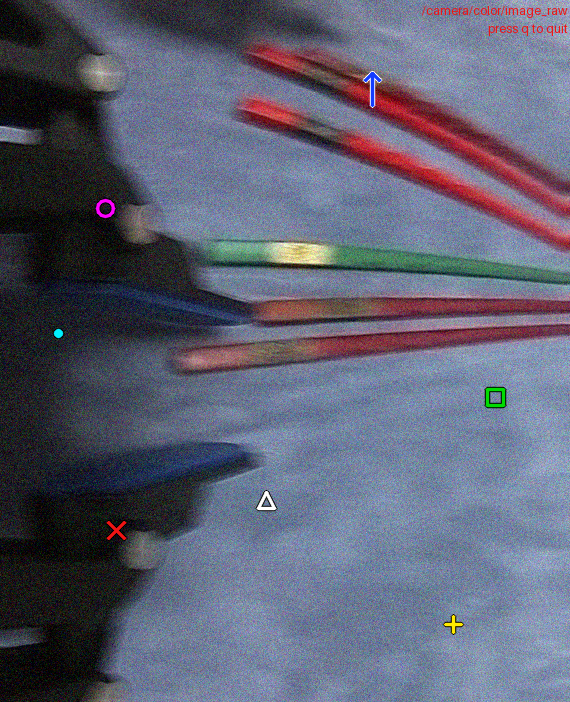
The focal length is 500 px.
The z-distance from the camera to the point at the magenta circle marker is 76 mm.
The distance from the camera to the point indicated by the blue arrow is 190 mm.
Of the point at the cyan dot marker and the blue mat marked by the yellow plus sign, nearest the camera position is the point at the cyan dot marker.
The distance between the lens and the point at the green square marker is 190 mm.
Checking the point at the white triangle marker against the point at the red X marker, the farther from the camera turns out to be the point at the white triangle marker.
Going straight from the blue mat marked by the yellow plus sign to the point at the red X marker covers 145 mm.
